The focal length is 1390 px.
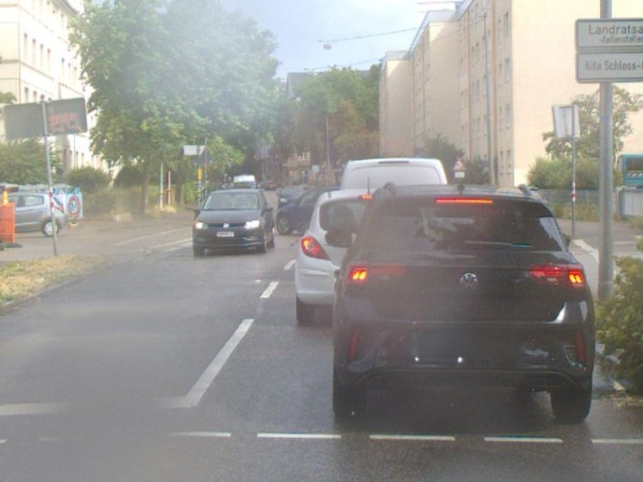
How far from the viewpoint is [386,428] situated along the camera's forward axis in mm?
8960

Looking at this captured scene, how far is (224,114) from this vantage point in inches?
2635

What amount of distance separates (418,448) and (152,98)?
57.9 metres

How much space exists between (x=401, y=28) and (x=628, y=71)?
2788 mm

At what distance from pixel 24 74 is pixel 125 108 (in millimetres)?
15692

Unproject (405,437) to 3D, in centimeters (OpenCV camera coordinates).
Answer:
(54, 120, 891)

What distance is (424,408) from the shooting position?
9.00m

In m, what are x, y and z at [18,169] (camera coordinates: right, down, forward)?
(-13.86, -3.10, 64.12)

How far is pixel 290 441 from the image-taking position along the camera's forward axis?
8.88m

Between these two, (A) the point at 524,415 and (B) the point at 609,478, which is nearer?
(B) the point at 609,478

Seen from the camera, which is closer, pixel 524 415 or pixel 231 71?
pixel 524 415

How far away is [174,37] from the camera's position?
66.3 m

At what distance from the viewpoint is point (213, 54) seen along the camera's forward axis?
65637 mm

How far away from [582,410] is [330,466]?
1660 millimetres

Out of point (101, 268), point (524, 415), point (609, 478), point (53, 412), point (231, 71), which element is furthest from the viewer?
point (231, 71)

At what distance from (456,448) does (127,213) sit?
57421mm

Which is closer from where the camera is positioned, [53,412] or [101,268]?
[53,412]

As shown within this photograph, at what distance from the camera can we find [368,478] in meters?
8.89

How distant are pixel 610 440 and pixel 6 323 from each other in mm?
10484

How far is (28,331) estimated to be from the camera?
1636cm

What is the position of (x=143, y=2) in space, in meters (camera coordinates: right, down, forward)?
(-8.30, -10.59, 64.79)

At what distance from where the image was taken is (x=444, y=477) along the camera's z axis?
8.18 metres

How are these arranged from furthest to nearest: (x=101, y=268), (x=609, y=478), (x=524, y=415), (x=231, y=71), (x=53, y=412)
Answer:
(x=231, y=71) > (x=101, y=268) > (x=53, y=412) > (x=524, y=415) > (x=609, y=478)
